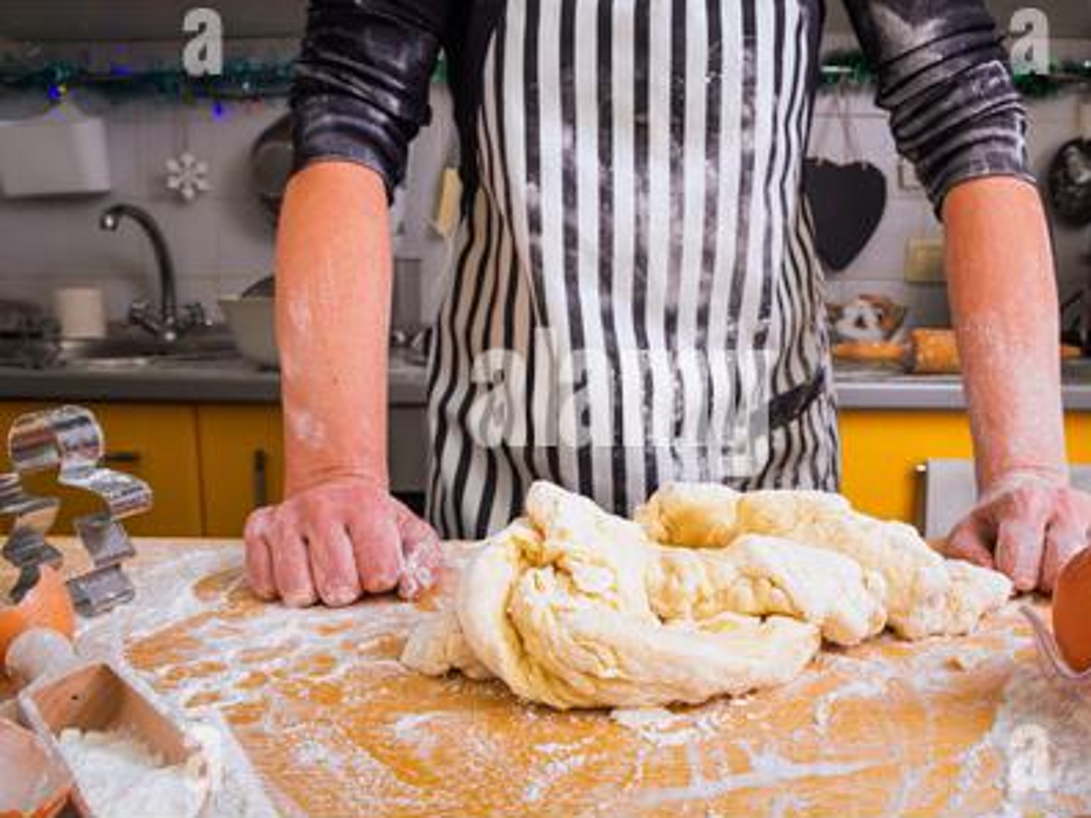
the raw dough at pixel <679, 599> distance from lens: 88.0 cm
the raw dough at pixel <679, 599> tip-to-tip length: 29.6 cm
